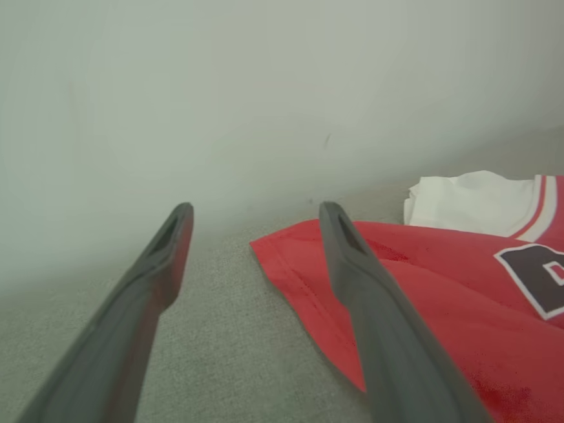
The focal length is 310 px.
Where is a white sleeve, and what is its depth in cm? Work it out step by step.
Location: (483, 204)
Endpoints: (409, 195), (537, 207)
Size in pixels = sqrt((537 - 409)^2 + (207 - 195)^2) = 129 px
Real size ≈ 10.1 cm
Depth = focal length * real size / size in pixels = 310 * 10.1 / 129 = 24.3 cm
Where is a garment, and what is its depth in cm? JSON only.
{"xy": [509, 294], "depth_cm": 17.5}
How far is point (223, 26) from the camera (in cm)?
30.4
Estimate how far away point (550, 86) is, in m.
0.46
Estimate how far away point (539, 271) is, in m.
0.18
